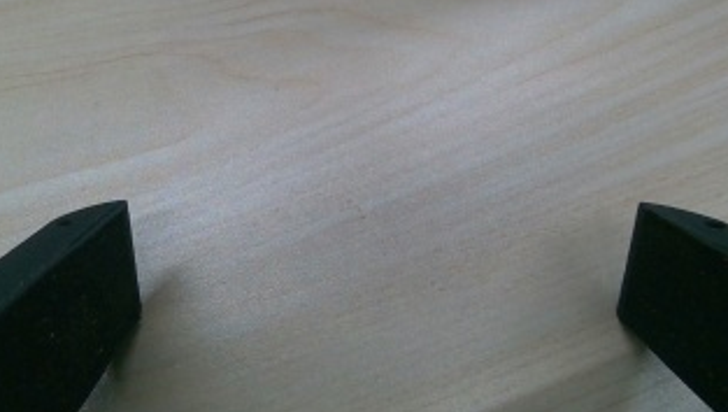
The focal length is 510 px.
Ranking the spot at [212, 336] and the spot at [436, 24] by distance from the camera, which comes out farther?
Answer:
the spot at [436, 24]
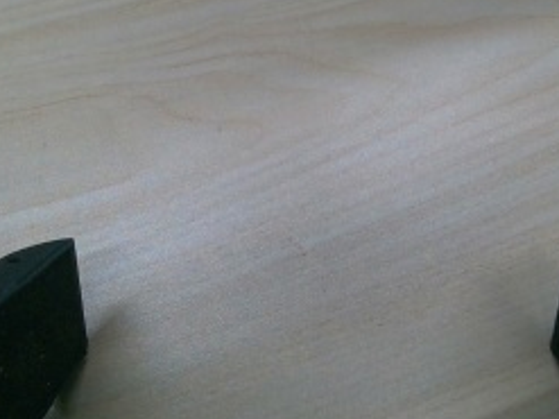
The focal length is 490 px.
Ranking the spot at [467, 272] and the spot at [336, 109] by distance from the camera, which comes out farther?
Answer:
the spot at [336, 109]
